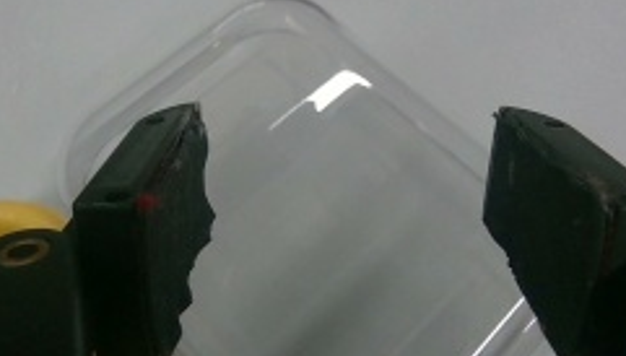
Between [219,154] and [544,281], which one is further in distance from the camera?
[219,154]

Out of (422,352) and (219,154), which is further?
(219,154)

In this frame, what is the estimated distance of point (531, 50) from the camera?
0.615 ft

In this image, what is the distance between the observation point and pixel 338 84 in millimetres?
183

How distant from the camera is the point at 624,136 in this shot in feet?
0.57

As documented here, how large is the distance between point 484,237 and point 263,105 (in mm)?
78

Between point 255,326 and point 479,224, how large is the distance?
69 mm

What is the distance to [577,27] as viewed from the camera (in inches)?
7.52

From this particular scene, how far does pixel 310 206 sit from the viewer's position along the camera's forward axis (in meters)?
0.17

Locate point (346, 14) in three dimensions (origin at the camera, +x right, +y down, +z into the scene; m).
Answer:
(0.012, -0.058, 0.195)

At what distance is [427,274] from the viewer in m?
0.16

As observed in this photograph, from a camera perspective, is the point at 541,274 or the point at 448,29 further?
the point at 448,29

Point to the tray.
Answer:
(318,248)

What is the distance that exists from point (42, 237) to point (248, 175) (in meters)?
0.10

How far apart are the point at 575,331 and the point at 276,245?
0.10 metres

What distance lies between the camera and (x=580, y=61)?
0.19m

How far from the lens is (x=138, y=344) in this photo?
0.08 metres

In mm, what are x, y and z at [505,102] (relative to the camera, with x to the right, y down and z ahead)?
(61, -24, 180)
